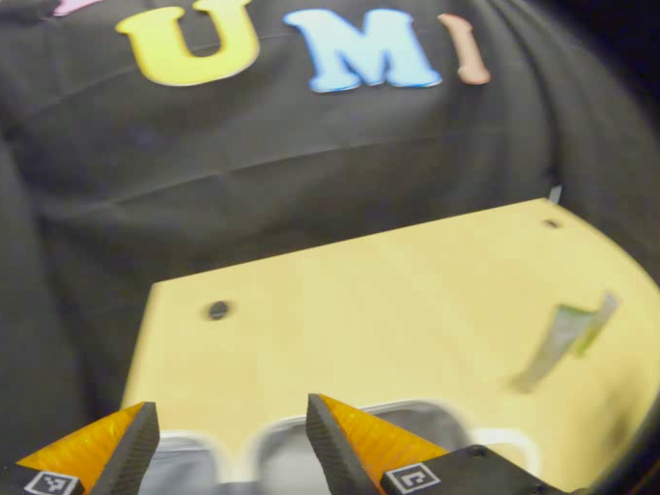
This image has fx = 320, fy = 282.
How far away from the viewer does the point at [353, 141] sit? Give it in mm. about 804 mm
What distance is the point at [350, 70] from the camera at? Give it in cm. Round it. about 71 cm
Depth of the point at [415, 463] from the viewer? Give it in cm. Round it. about 8 cm
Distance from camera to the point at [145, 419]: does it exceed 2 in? yes
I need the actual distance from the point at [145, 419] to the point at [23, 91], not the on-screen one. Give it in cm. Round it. about 105 cm
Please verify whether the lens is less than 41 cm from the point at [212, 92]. no
